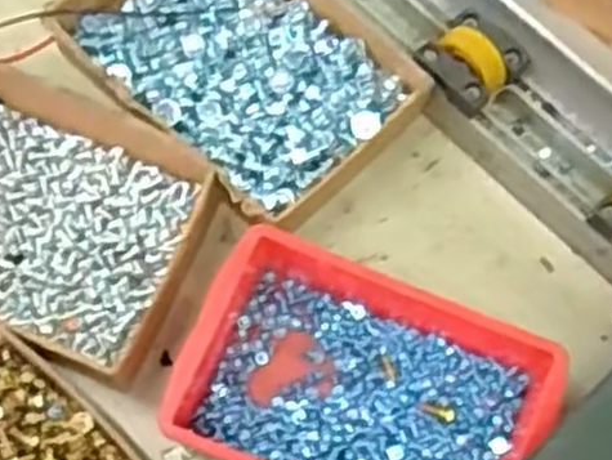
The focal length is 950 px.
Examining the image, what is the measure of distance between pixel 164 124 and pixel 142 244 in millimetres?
75

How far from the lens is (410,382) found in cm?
56.4

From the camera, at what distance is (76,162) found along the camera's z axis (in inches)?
24.21

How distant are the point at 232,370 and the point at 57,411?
0.345 ft

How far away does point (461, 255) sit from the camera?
0.62 metres

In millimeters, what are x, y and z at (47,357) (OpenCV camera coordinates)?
(-149, 74, 544)

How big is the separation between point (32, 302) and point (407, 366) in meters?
0.23

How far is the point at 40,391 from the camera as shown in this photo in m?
0.54

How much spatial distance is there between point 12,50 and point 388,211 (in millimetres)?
276

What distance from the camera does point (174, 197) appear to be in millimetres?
606

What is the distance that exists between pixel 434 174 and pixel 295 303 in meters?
0.13

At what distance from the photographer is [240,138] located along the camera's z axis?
1.965 feet

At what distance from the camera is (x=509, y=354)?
0.56 meters

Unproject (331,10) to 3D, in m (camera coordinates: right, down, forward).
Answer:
(0.017, -0.144, 0.645)

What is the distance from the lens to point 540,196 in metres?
0.60

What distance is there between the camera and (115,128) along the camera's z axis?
0.60 metres

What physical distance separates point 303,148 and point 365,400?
0.16 metres

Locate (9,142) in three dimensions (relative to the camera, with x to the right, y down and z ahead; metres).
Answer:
(-0.192, -0.056, 0.620)
